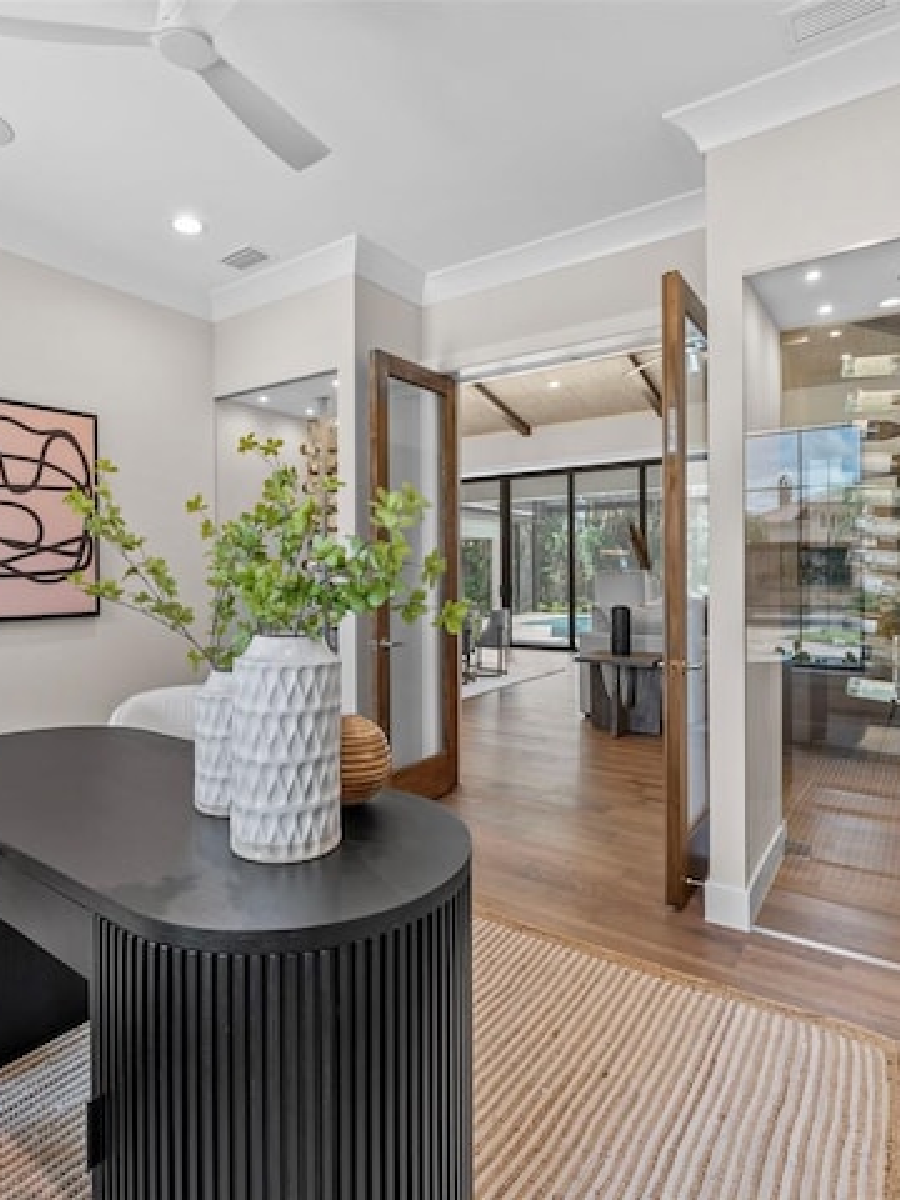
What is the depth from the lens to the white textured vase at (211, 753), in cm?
132.2
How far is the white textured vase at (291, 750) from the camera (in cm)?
110.8
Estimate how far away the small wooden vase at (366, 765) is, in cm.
132.8
